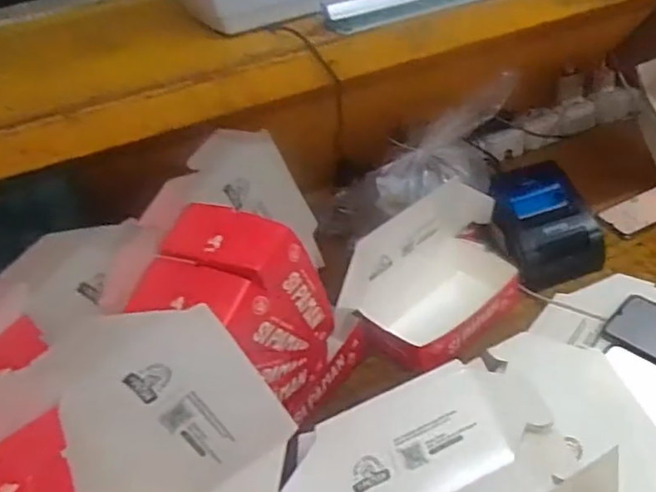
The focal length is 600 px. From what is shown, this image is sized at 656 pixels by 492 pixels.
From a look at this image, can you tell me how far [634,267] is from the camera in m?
0.767

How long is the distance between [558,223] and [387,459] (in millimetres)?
384

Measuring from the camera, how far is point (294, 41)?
1.827 ft

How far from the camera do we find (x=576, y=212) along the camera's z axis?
31.20 inches

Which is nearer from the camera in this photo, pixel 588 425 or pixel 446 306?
pixel 588 425

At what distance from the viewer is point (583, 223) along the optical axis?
77.5 cm

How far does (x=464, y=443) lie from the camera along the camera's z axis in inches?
23.69

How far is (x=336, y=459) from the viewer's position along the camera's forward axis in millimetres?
622

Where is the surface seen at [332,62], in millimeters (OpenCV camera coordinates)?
(8, -173, 574)

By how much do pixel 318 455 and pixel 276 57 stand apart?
1.273 feet

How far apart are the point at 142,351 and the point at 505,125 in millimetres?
753

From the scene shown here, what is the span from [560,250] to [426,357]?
0.250 metres

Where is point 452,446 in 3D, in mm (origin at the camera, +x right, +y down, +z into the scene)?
(129, 204, 603)

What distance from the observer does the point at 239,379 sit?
0.578m

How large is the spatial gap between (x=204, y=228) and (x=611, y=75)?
2.854 feet

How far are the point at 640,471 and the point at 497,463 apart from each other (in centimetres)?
13.7

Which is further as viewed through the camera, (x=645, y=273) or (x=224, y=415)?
(x=645, y=273)

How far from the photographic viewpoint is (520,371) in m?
0.643

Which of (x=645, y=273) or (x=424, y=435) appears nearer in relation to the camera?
(x=424, y=435)

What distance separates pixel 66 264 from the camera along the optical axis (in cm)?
62.5

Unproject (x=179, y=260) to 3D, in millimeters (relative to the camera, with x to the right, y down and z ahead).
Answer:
(-135, 13, 619)
